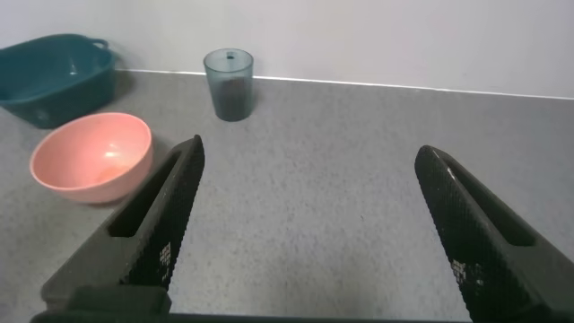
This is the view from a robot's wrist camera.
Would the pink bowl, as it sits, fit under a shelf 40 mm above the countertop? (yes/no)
no
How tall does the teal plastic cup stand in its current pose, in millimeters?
about 104 mm
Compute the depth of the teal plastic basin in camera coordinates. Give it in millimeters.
about 590 mm
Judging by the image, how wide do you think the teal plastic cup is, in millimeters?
about 74 mm
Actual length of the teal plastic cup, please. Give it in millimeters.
about 138 mm
